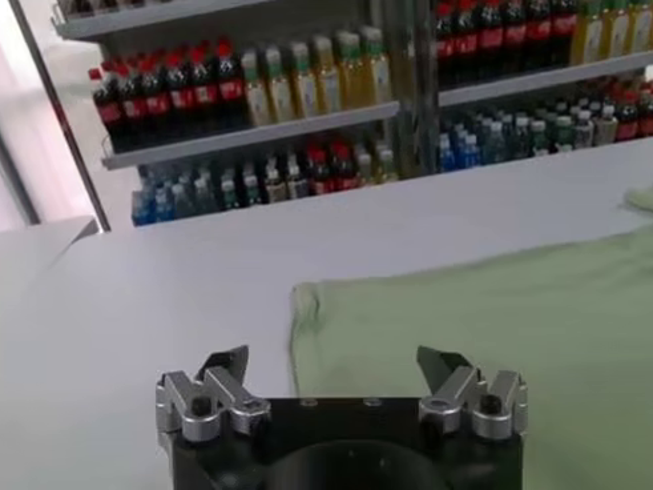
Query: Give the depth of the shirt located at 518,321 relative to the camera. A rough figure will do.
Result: The depth is 1 foot.
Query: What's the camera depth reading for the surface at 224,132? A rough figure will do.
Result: Its depth is about 4 feet.
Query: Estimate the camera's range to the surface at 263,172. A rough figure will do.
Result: 5 feet, roughly.
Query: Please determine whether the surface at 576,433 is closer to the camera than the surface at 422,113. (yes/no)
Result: yes
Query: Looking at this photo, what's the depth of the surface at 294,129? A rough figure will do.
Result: The depth is 4 feet.
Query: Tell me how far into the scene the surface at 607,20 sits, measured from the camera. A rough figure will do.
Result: Its depth is about 4 feet.
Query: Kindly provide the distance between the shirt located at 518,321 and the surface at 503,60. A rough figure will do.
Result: I'd say 4 feet.
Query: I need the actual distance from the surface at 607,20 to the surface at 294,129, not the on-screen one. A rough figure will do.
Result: roughly 3 feet
